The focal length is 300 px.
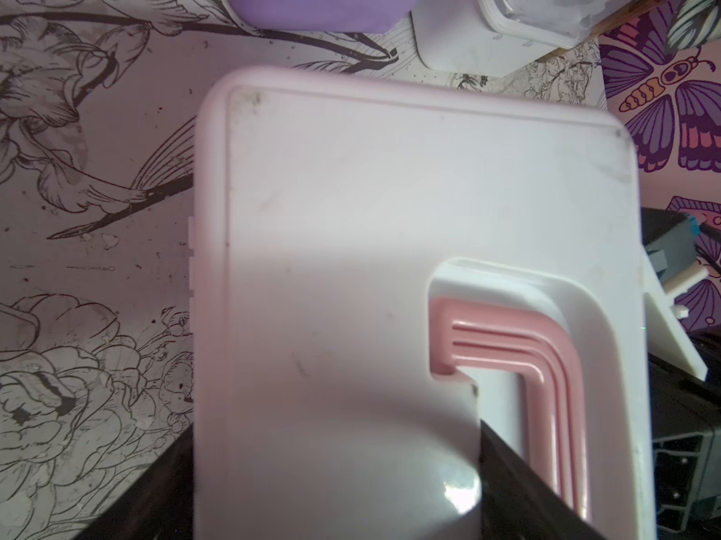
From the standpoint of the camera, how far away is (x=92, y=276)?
5.62 inches

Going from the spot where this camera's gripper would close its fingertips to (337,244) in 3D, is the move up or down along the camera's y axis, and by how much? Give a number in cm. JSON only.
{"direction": "up", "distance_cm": 5.5}

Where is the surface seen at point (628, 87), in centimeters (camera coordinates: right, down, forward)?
(42.2, -27.1, 50.2)

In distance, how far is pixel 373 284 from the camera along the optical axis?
7.8 centimetres

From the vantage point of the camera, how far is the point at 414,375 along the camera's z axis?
0.081m

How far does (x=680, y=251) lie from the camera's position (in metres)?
0.157

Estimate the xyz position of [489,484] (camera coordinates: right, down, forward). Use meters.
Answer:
(0.034, 0.053, 0.084)

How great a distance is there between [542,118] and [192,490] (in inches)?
5.31

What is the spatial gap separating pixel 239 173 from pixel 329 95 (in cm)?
2.9

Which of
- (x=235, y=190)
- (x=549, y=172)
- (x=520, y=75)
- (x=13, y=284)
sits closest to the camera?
(x=235, y=190)

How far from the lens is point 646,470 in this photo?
99mm

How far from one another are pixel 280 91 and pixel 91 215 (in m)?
0.137

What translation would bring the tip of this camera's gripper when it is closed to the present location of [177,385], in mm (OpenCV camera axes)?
(-96, 11, 67)

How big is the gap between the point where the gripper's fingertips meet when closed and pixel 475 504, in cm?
4.0

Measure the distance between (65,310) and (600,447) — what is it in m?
0.222

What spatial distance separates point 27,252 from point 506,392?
0.675 ft

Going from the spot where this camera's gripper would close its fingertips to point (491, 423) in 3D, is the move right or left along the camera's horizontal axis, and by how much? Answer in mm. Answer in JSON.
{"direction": "right", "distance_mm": 46}

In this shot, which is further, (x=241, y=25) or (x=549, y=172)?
(x=241, y=25)

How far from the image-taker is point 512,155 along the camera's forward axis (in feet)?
0.283

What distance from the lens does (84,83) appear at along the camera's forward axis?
0.463 feet

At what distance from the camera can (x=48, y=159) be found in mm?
134

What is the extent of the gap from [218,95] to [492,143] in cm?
7.1

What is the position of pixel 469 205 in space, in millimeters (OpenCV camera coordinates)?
(29, -17, 84)

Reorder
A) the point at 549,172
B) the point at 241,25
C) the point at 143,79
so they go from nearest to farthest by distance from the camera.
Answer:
the point at 549,172, the point at 143,79, the point at 241,25

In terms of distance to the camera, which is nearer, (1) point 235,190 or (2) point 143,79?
(1) point 235,190

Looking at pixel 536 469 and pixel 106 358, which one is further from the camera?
pixel 106 358

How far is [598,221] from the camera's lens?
0.093 metres
